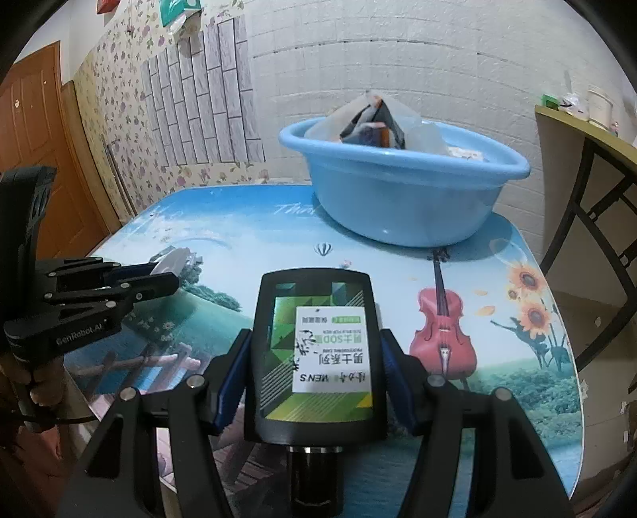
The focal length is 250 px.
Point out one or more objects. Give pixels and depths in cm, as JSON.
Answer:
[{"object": "green-and-white label", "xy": [319, 351], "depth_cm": 9.9}]

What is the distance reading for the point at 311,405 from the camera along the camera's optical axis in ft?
0.27

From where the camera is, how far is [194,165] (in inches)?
36.47

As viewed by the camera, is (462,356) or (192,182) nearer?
(462,356)

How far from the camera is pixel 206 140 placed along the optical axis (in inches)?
32.41

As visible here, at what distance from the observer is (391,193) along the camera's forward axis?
15.4 centimetres

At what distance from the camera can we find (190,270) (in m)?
0.21

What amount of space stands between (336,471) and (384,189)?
0.16 meters

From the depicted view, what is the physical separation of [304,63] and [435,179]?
69.0 centimetres

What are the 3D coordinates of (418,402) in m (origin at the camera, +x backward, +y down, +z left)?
(-0.067, 0.044, -0.034)

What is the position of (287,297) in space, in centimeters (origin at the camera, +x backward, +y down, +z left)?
(-11.6, 1.4, 1.4)

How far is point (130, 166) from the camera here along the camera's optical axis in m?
1.07

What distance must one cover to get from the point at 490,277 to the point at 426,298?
0.07 metres

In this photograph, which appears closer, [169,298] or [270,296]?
[270,296]

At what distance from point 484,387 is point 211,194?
0.41 m

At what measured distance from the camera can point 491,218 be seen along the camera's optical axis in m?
0.24

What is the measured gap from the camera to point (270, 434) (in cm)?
7.5

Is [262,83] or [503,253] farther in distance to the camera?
[262,83]
